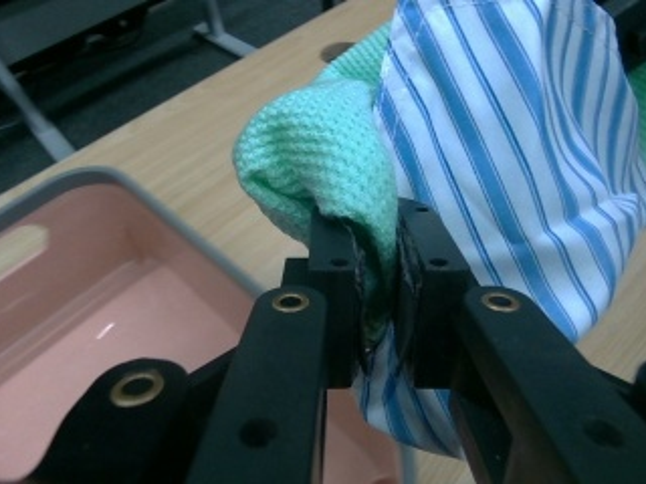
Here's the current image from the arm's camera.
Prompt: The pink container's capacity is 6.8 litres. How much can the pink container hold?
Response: The pink container can hold 6.8 litres.

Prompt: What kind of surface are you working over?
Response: I'm working over a light wood-look tabletop.

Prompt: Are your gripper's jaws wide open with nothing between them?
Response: No, they're holding fabric

Prompt: The spot at pixel [75, 128] — depth? Tell me briefly.
Response: Approximately 1563 millimeters.

Prompt: Estimate depth: the spot at pixel [116, 101]. Answer in a sentence.
Response: Its depth is about 1637 millimeters.

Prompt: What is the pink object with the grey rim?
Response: A plastic tub

Prompt: how far between the tub at [63, 303] and the spot at pixel [31, 113]
Answer in a sentence.
Response: It comes to 1481 millimeters.

